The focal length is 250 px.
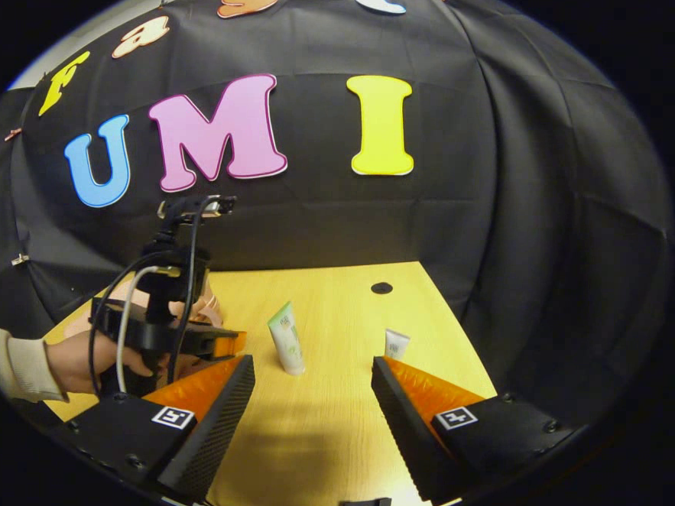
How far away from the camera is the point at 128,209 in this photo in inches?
20.67

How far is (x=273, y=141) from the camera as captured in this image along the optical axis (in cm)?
50.8

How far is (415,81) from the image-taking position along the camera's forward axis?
0.48m

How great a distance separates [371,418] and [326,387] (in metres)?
0.09

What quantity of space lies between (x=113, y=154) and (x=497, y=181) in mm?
1155

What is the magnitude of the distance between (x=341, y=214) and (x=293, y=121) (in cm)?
29.3

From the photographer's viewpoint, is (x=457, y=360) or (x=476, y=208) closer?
(x=457, y=360)

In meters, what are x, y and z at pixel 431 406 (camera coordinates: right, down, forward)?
(0.043, 0.074, 0.080)

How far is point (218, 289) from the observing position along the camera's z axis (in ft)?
2.12

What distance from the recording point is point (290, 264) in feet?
2.38

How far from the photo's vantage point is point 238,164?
0.52 m

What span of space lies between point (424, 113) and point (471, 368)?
0.66 metres

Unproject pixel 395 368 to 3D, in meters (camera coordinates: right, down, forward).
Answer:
(0.035, 0.074, 0.123)

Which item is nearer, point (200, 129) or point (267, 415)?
point (267, 415)

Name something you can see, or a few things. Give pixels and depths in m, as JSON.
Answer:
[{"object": "upright tubes", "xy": [286, 338], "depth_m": 0.323}]

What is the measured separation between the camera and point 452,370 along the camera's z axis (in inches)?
13.14

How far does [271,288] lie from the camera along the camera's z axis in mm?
646

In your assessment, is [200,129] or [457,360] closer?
[457,360]
